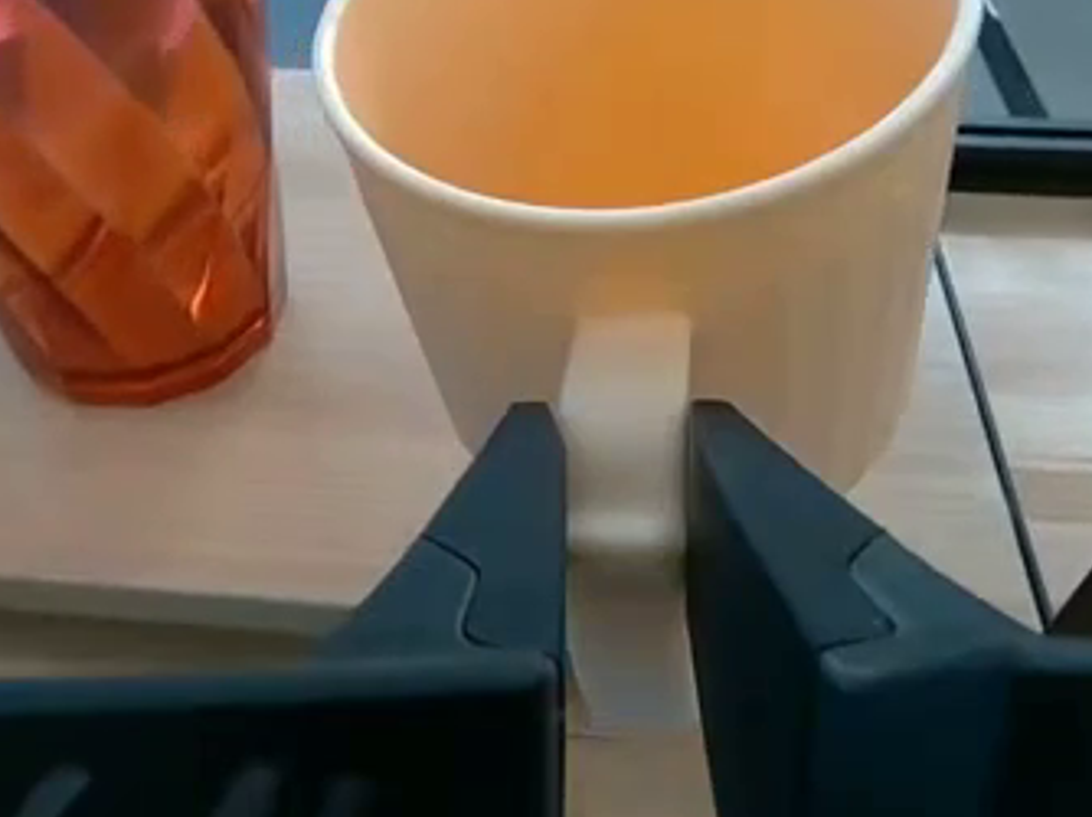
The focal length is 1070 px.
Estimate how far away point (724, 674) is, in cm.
8.3
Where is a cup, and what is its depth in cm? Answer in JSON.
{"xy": [648, 37], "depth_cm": 17.7}
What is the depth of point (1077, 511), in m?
0.28
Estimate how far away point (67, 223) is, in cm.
20.7
